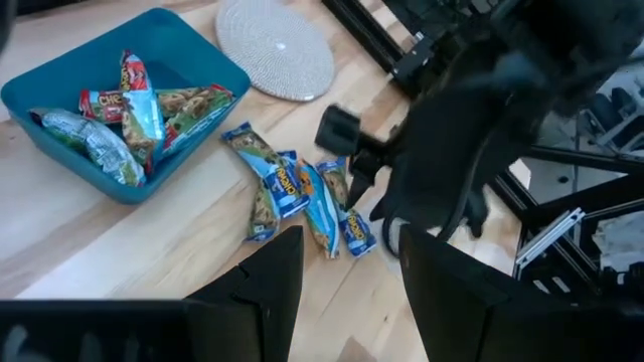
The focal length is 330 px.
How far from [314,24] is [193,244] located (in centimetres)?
44.5

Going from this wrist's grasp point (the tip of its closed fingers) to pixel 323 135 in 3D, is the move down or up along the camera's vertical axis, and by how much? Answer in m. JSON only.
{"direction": "up", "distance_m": 0.061}

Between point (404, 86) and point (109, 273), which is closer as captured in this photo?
point (109, 273)

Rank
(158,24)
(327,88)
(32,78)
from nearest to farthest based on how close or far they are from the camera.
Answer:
(32,78)
(158,24)
(327,88)

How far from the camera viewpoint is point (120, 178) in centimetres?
28.7

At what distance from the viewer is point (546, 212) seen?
0.648m

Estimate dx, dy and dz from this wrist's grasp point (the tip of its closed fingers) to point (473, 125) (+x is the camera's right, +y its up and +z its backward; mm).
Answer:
(79, 54, -84)

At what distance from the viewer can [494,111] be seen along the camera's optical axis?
18.5cm

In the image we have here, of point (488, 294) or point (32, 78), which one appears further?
point (32, 78)

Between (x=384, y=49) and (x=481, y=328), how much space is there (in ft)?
2.194

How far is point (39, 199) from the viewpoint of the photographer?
27.8 centimetres

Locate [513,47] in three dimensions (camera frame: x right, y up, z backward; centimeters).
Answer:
(11.6, 8.4, -19.8)

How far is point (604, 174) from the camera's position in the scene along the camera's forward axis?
561 millimetres

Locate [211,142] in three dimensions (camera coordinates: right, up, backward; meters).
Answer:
(-0.134, 0.050, -0.386)

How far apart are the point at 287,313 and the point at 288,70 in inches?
18.13

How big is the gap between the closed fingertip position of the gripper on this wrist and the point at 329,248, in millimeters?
284

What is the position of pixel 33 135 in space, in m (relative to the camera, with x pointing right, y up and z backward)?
(-0.235, 0.040, -0.260)

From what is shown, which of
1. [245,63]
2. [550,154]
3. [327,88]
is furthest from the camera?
[550,154]

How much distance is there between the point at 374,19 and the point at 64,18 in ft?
1.722

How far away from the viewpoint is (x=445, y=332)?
75 mm

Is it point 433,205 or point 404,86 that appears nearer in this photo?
point 433,205

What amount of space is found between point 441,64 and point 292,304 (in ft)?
1.989

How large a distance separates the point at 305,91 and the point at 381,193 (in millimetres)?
194

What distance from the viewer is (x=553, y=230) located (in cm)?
61.1

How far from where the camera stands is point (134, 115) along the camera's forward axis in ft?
1.035

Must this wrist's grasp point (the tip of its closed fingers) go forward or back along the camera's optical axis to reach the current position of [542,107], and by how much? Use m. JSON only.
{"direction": "forward", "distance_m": 0.083}

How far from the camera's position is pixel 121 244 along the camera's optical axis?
297 millimetres
